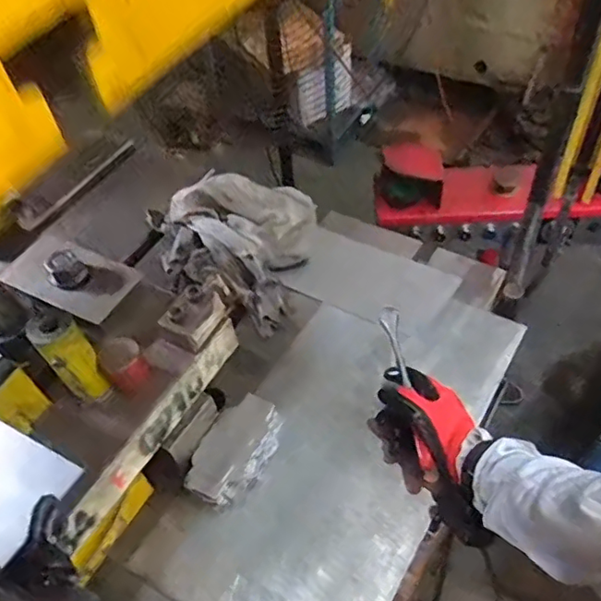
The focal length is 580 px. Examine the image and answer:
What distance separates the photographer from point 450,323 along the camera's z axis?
0.764 m

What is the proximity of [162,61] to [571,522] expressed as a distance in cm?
39.7

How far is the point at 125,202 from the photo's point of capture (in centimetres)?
105.4

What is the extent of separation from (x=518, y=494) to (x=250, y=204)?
23.29 inches

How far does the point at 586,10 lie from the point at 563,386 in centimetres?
144.1

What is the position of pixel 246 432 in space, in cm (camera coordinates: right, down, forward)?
(-6.1, 14.9, 63.9)

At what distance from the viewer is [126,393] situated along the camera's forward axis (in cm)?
58.0

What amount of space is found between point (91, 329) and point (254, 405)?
195 mm

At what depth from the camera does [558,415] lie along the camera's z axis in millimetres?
1933

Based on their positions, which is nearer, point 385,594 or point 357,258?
point 385,594

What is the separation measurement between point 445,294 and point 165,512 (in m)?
0.465

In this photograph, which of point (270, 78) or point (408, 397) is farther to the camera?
point (270, 78)

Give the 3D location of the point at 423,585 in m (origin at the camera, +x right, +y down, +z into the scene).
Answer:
(0.285, 0.664, 1.269)

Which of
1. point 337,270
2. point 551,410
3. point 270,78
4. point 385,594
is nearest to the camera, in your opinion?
point 385,594

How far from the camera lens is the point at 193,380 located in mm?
614

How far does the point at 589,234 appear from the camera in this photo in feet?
4.283

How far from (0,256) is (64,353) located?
28.7 centimetres

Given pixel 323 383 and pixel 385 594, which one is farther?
pixel 323 383

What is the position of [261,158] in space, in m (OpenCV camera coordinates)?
(-0.134, -0.491, 2.133)

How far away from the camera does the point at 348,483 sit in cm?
64.5

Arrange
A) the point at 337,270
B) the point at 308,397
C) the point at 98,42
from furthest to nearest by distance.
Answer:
the point at 337,270 > the point at 308,397 > the point at 98,42

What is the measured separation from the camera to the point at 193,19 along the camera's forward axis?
26.6 centimetres

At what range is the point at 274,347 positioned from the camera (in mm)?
771
